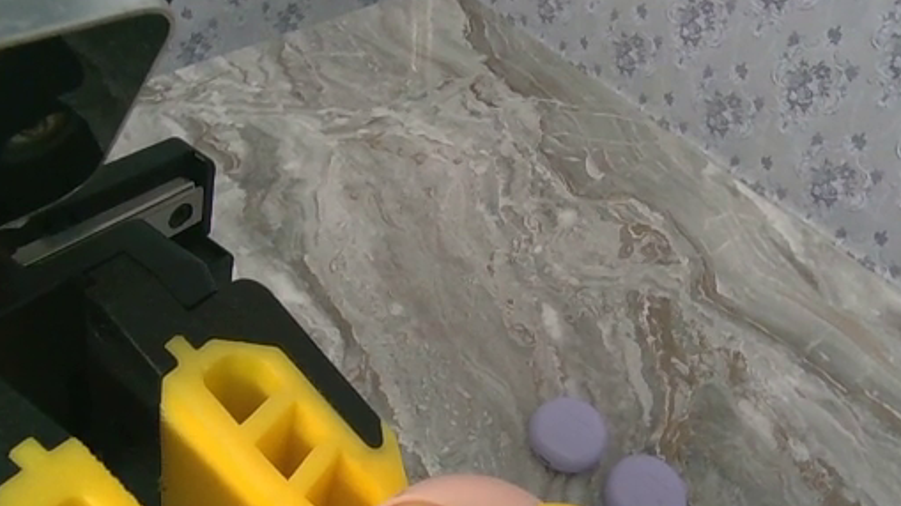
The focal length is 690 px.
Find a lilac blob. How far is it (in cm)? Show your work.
Position in the image: (565, 429)
Endpoints: (530, 435), (606, 435)
Apparent size = 606 - 530 = 76 px
Physical size ≈ 4.8 cm
Depth = focal length * physical size / apparent size = 690 * 4.8 / 76 = 43.6 cm
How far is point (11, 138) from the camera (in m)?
0.07
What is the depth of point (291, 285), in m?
0.51
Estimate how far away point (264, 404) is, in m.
0.12
